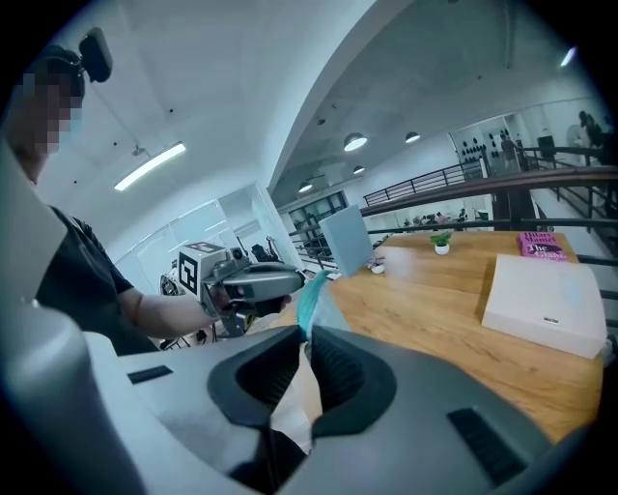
**Is point <263, 300> less than 0.1 m from the camera?**
No.

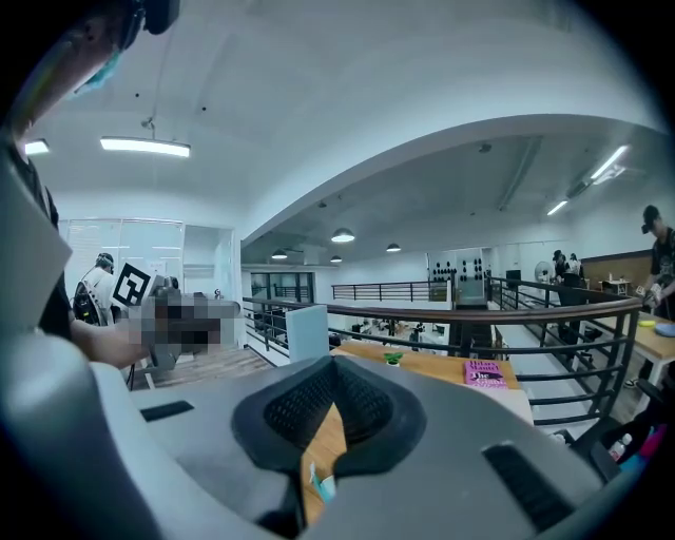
**Is point <431, 218> less than 9 m from the camera?**
Yes.

